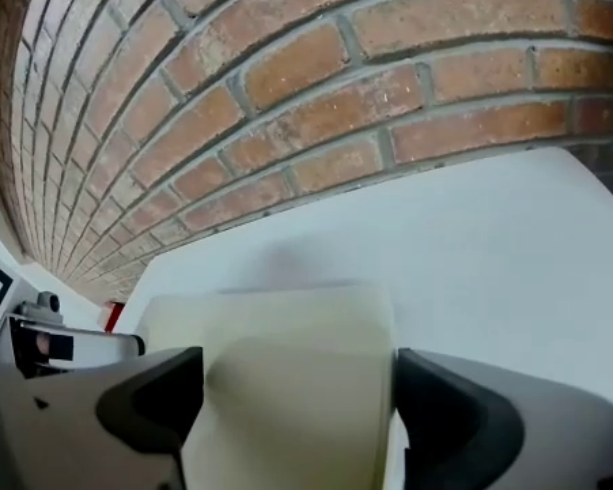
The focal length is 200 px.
closer: the spot at <163, 365> or the spot at <352, 245> = the spot at <163, 365>
the spot at <415, 161> → the spot at <152, 123> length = 13 in
depth to the spot at <223, 72> = 6 in
the spot at <460, 143> z-depth = 7 in
the spot at <152, 123> depth from viewpoint = 8 in
deeper of the spot at <415, 161> and the spot at <317, 67> = the spot at <415, 161>
spatial distance the spot at <317, 67> to the spot at <352, 245> = 7 in
